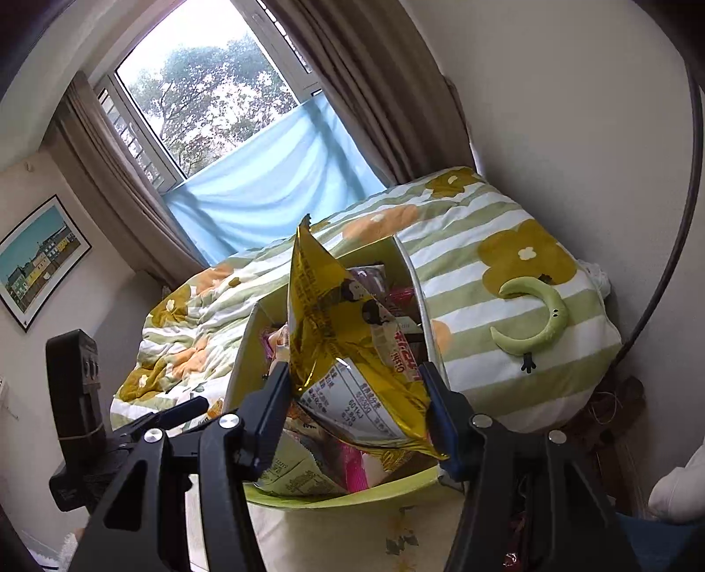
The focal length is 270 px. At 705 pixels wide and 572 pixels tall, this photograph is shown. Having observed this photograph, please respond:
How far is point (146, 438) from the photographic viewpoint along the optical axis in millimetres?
59

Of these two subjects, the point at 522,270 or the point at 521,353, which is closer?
the point at 521,353

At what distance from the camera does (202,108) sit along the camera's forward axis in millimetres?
1023

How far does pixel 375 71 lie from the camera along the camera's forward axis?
33.26 inches

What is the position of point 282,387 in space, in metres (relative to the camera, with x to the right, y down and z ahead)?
(-0.027, 0.034, 0.098)

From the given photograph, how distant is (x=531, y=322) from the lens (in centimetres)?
44.5

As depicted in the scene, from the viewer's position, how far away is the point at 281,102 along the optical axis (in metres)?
1.080

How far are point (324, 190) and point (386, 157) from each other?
0.407m

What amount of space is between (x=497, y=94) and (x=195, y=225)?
66.37 inches

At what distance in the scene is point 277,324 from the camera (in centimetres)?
41.1

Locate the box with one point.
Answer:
[335,495]

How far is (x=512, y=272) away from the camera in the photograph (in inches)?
21.21

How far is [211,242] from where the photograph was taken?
1521mm

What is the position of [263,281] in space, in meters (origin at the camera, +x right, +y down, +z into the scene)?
(-0.358, -0.072, 1.054)

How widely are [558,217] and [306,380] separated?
2.964ft

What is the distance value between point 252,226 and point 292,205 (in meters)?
0.278

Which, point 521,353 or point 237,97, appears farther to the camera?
point 237,97

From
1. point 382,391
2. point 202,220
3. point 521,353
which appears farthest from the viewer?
point 202,220
